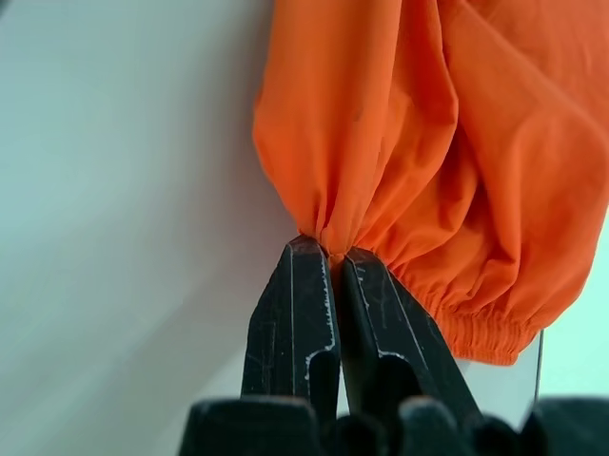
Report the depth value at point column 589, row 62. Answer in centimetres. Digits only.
16.5
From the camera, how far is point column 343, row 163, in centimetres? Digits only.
9.1
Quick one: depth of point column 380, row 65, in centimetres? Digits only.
9.4
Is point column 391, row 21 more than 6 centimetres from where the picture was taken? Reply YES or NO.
YES
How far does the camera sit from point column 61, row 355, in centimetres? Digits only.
11.5
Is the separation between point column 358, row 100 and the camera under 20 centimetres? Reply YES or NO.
YES
